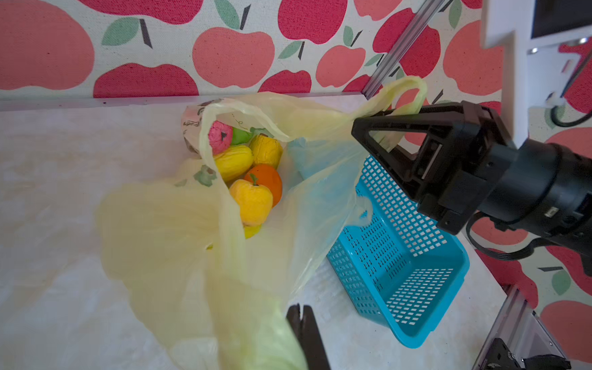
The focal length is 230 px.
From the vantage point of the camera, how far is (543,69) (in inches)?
5.05

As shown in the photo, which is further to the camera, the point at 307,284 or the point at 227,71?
the point at 227,71

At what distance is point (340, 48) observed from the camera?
63.2cm

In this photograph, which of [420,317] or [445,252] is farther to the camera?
[445,252]

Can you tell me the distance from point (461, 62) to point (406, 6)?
21.1cm

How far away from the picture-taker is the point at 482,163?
13.3 centimetres

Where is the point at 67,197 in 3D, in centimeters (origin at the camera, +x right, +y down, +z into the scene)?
(-31.8, 1.6, 32.0)

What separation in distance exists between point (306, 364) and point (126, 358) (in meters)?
0.32

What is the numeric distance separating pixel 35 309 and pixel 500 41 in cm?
47.9

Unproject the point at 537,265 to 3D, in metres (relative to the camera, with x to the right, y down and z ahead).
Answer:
(0.639, 0.199, 0.583)

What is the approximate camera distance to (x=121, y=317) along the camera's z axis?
0.923 feet

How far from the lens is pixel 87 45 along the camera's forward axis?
14.22 inches

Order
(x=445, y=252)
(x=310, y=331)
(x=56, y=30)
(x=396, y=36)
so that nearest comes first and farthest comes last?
(x=310, y=331)
(x=56, y=30)
(x=445, y=252)
(x=396, y=36)

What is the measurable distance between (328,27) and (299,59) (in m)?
0.10

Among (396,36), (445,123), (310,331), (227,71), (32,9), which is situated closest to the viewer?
(310,331)

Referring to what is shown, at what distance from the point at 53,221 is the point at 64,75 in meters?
0.23

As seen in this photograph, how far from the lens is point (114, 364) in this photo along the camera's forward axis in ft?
0.85

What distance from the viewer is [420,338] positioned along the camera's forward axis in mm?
314

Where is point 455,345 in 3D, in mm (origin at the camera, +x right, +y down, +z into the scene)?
(331, 310, 458)

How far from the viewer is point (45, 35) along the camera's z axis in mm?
329

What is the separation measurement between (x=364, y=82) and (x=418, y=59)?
7.10 inches

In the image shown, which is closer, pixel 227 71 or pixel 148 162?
pixel 148 162

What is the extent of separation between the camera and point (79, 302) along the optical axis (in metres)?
0.27
